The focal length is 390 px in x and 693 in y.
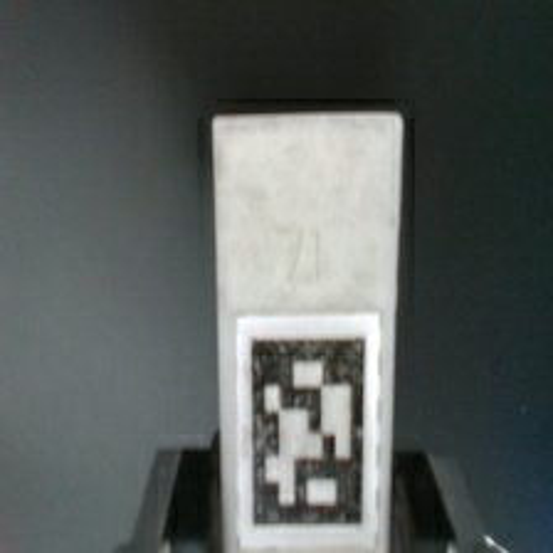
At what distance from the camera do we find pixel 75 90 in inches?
3.79

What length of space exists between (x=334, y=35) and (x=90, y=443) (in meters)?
0.101

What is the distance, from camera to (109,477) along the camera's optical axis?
12.7 cm

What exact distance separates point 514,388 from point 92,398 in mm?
152

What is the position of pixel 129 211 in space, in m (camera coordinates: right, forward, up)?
(-0.041, 0.106, 0.009)

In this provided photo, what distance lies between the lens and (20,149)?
0.319 ft

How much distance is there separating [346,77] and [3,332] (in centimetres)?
10.3

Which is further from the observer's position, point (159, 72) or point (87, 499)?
point (87, 499)

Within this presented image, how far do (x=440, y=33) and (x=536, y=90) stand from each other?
0.036 meters

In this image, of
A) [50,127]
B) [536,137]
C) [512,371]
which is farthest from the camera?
[512,371]

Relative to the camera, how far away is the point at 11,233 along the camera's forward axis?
10.2 cm

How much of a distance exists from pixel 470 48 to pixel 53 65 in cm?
11.1

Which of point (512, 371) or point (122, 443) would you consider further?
point (512, 371)

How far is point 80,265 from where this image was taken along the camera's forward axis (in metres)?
0.107

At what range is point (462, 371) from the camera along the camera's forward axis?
145 mm

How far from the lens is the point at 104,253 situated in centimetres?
10.8

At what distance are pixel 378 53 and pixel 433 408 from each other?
0.261ft

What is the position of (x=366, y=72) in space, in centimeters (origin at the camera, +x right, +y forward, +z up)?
(2.4, 10.9, 3.1)

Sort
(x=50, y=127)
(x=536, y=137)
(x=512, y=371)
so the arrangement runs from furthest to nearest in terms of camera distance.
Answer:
(x=512, y=371)
(x=536, y=137)
(x=50, y=127)

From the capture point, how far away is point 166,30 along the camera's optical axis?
0.318 ft

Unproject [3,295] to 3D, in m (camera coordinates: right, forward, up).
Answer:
(-0.075, 0.105, -0.003)

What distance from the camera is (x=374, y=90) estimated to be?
11.1cm

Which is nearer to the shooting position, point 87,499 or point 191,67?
point 191,67
